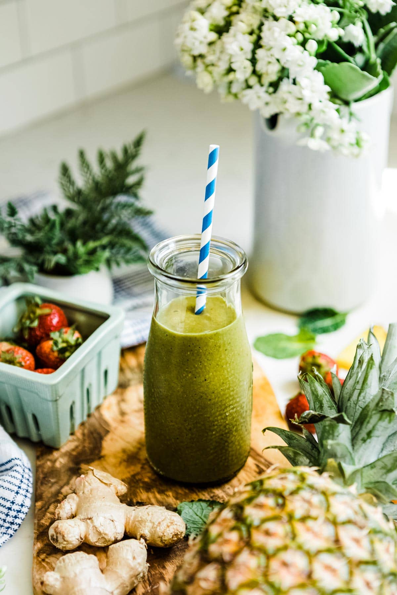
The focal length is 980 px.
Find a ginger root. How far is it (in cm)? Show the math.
Location: (109, 517)
Edges: (56, 510), (184, 525)
Span in pixels = √((184 - 56)² + (525 - 510)²) = 129 px
Physical span ≈ 7.3 cm
Depth = focal length · physical span / span in pixels = 980 · 7.3 / 129 = 55.5 cm
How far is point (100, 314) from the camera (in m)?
0.650
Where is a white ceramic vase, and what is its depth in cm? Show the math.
Location: (318, 215)
Edges: (298, 312), (353, 104)
Span in pixels = √((353 - 298)² + (312 - 104)²) = 215 px
Physical span ≈ 15.7 cm
Depth = focal length · physical span / span in pixels = 980 · 15.7 / 215 = 71.6 cm
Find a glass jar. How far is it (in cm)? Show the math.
Location: (197, 365)
Edges: (197, 235), (198, 481)
Span in pixels = √((198 - 197)² + (481 - 235)²) = 246 px
Physical span ≈ 14.4 cm
Depth = focal length · physical span / span in pixels = 980 · 14.4 / 246 = 57.4 cm
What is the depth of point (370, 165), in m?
0.695
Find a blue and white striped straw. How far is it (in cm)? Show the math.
Location: (206, 225)
Edges: (198, 313), (215, 144)
Span in pixels = √((215 - 198)² + (313 - 144)²) = 170 px
Physical span ≈ 9.5 cm
Depth = focal length · physical span / span in pixels = 980 · 9.5 / 170 = 54.8 cm
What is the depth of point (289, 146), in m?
0.684
